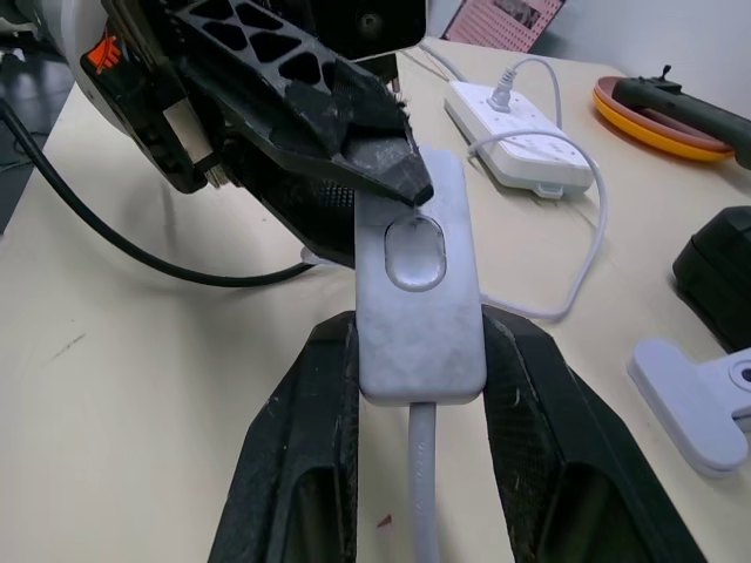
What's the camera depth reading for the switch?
The switch sits about 8.8 cm away.

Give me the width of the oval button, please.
It measures about 1.1 cm.

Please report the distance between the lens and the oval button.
Somewhere near 9.1 cm.

